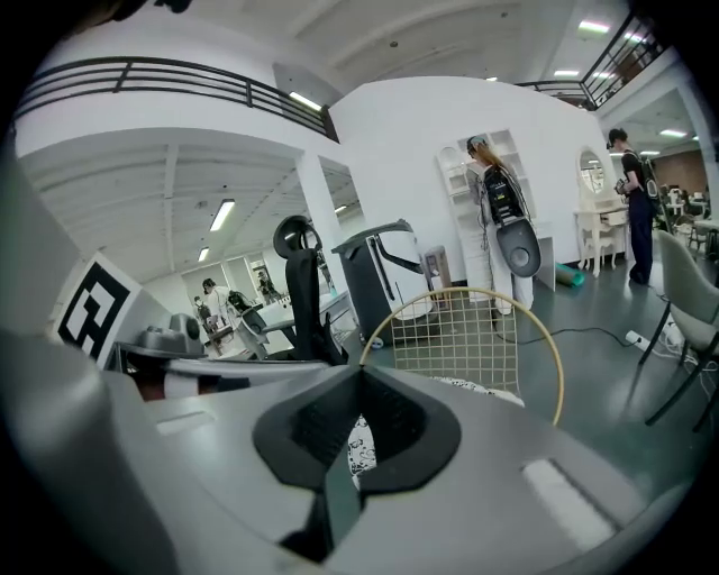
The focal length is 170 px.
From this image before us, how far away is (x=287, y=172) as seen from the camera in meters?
2.375

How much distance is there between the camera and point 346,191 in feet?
12.659

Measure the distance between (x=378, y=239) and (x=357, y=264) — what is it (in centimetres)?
25.5

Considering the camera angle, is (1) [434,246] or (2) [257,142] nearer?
(2) [257,142]

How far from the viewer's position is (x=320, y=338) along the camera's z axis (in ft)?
2.315

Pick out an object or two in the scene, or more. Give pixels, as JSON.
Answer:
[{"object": "cushion", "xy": [485, 391]}]

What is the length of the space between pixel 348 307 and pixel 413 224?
4.643 feet

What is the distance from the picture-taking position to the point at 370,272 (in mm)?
1347

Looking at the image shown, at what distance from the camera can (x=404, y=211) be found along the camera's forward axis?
2.210 meters

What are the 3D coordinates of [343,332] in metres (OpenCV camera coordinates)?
(-0.249, 0.618, 2.050)

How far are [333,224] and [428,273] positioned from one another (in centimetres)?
122.8

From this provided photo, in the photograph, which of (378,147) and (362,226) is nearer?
(378,147)

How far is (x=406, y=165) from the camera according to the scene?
6.473 ft

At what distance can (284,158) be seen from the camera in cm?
199.5

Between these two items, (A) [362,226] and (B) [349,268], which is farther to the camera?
(A) [362,226]

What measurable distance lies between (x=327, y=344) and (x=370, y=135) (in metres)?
2.836

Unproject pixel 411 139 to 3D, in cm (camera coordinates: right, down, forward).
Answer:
(64.2, -190.6, 180.6)

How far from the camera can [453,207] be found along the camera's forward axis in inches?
69.87
